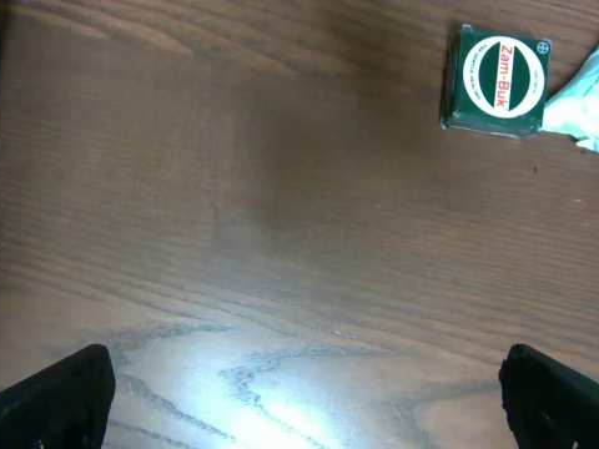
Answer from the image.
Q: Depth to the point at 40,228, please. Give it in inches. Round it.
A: The camera is 11 inches from the point at 40,228.
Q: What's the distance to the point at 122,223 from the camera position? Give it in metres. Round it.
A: The point at 122,223 sits about 0.28 metres away.
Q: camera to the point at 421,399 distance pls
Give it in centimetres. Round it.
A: About 27 centimetres from the camera.
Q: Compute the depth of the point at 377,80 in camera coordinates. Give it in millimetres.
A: It's about 289 millimetres away.
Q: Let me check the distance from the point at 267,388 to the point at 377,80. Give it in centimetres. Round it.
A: I'd say 23 centimetres.
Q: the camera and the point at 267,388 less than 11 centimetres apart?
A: No
